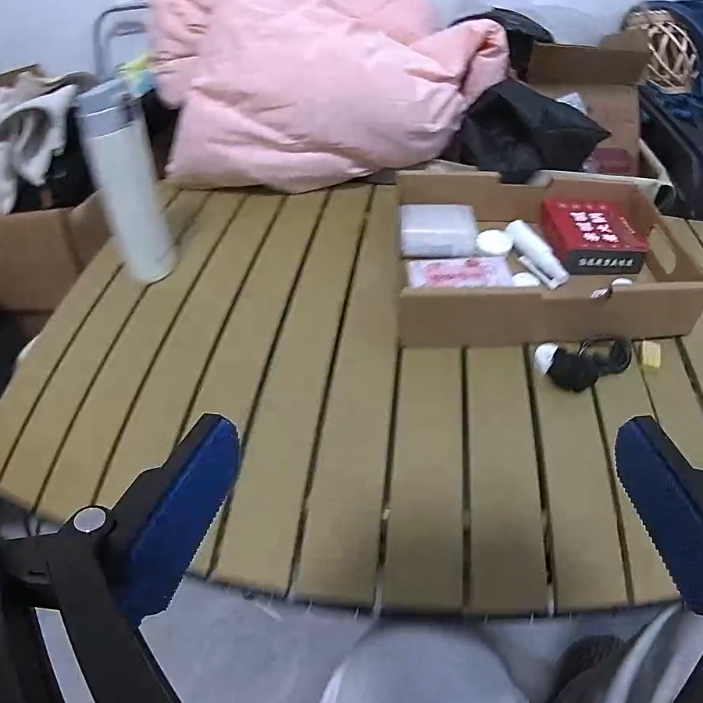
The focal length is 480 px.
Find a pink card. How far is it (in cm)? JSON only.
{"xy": [453, 272], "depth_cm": 48.7}
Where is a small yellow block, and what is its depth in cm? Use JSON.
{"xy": [650, 358], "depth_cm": 42.6}
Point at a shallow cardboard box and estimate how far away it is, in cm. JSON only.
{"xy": [545, 317], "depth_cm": 41.8}
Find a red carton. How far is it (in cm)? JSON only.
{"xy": [592, 233], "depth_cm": 52.6}
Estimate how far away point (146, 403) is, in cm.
36.3
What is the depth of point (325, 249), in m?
0.54
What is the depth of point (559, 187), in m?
0.56
